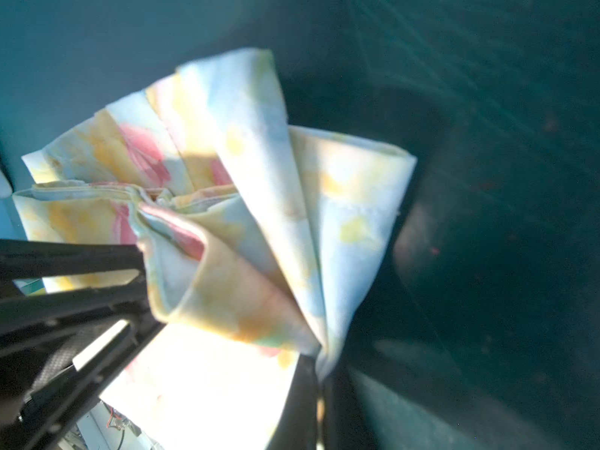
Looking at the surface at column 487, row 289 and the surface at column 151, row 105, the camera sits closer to the surface at column 487, row 289.
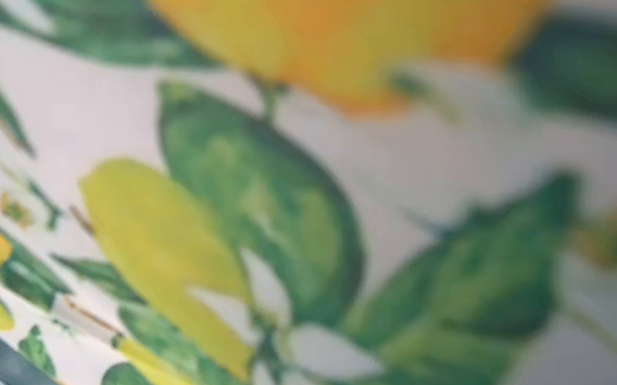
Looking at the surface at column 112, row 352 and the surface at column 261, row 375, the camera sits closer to the surface at column 261, row 375.
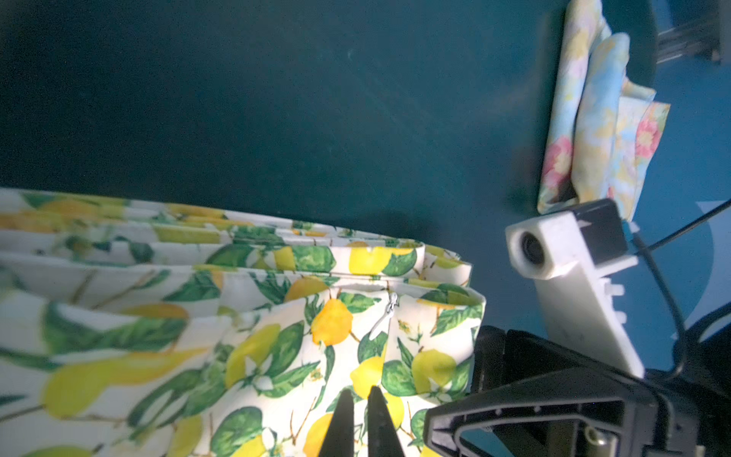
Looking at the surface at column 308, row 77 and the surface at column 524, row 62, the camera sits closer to the surface at column 308, row 77.
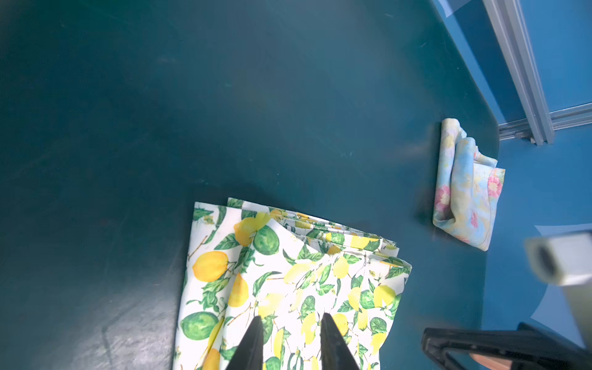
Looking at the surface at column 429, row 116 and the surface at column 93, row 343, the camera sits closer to the surface at column 93, row 343.
